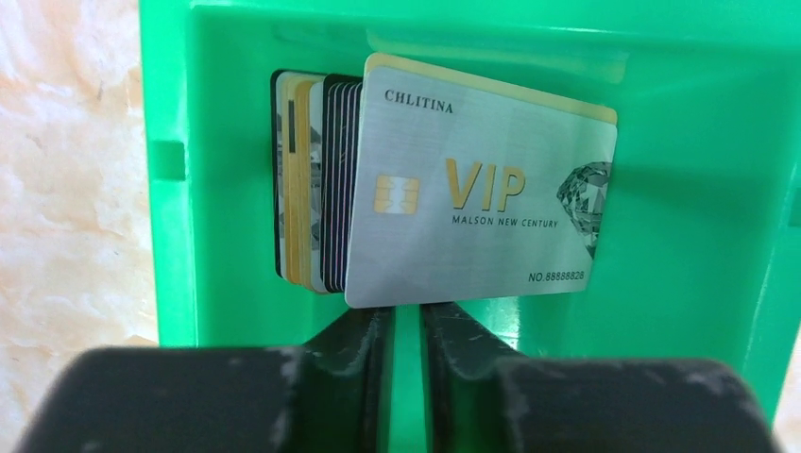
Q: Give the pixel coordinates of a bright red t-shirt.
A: The camera can't see the bright red t-shirt from here.
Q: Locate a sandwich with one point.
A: I don't see a sandwich.
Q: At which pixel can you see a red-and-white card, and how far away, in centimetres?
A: I don't see the red-and-white card anywhere in the frame.
